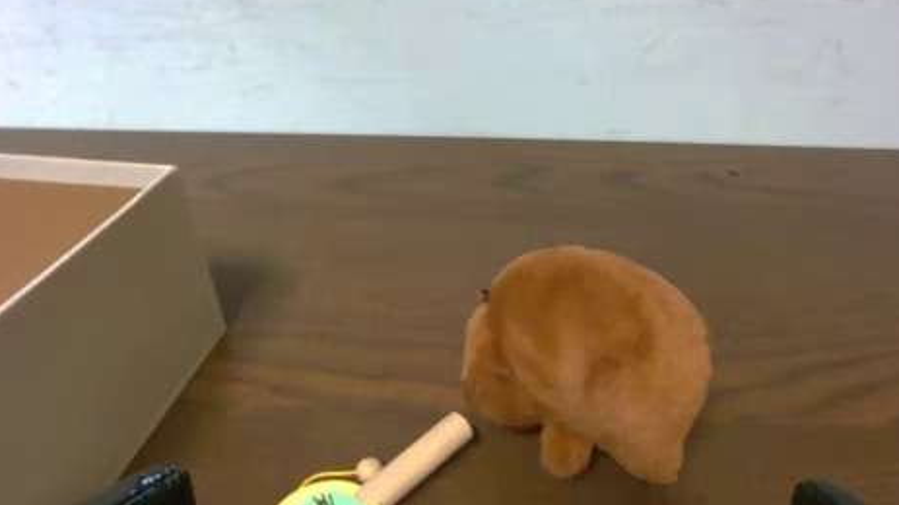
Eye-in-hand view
### Would taping a card over the left half of the image leave the square white cardboard box located at column 49, row 323 mostly uncovered?
no

### If a crop mistakenly cut the plush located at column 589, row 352 out of the photo, which half was kept, left or right?
left

### Suppose the plush gets flicked horizontally so it leaves the picture as soon as possible. Does it go left or right?
right

### If the arm reached for the image centre instead of the square white cardboard box located at column 49, row 323, which way would it be off from the square white cardboard box located at column 49, row 323, right or left?
right

